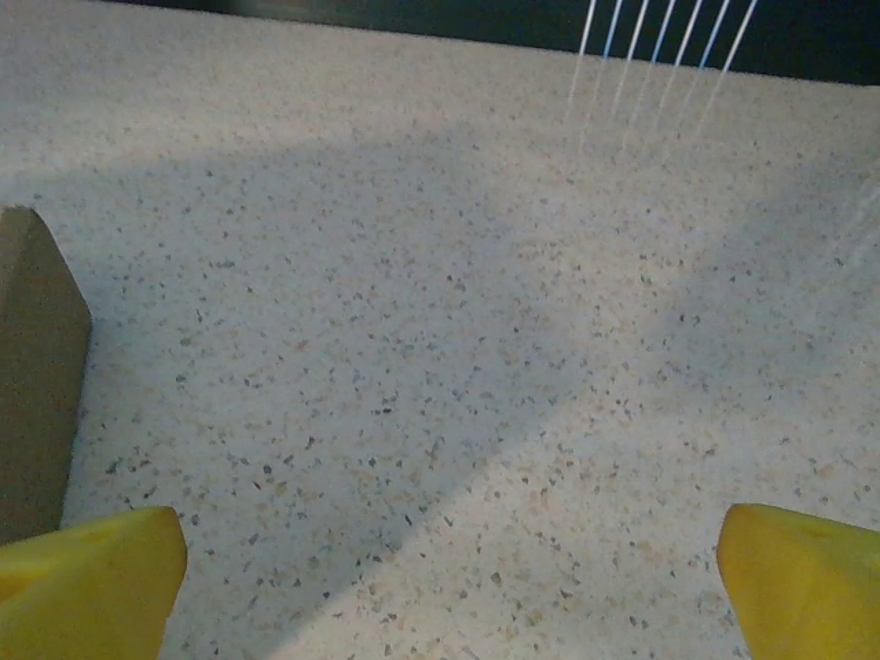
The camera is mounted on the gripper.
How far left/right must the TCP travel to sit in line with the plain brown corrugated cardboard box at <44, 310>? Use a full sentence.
The horizontal offset in the image from the tool tip to the plain brown corrugated cardboard box at <44, 310> is 0.125 metres left.

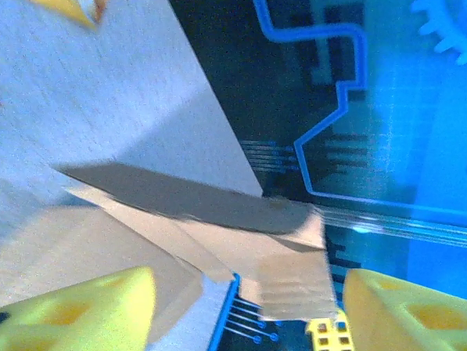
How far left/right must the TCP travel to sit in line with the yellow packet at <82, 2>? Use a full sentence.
The horizontal offset in the image from the tool tip to the yellow packet at <82, 2> is 0.185 metres left.

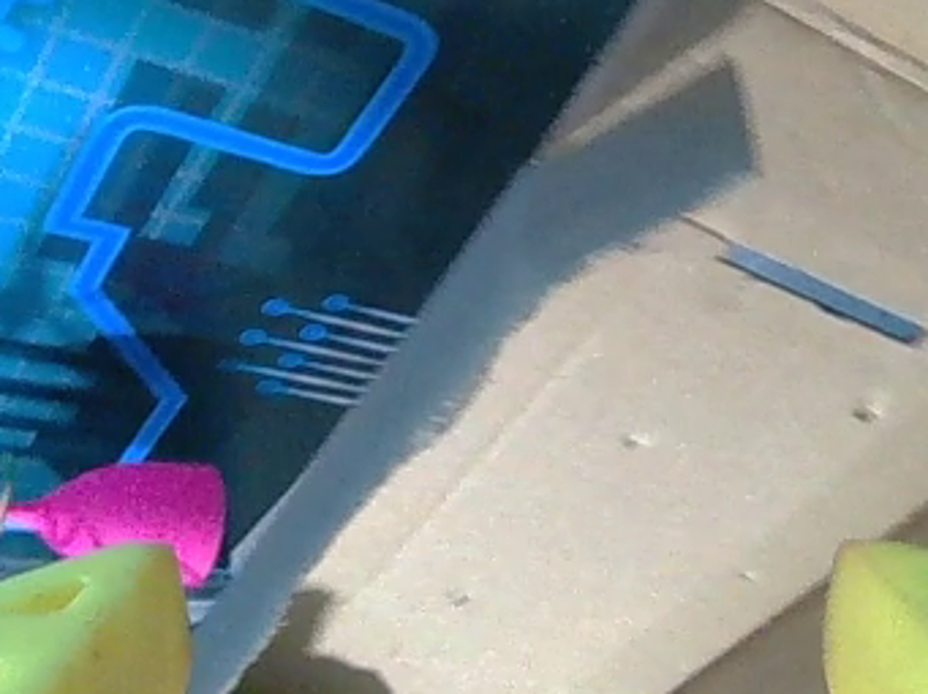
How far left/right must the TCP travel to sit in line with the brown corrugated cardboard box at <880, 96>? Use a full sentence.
The horizontal offset in the image from the tool tip to the brown corrugated cardboard box at <880, 96> is 0.079 metres right.

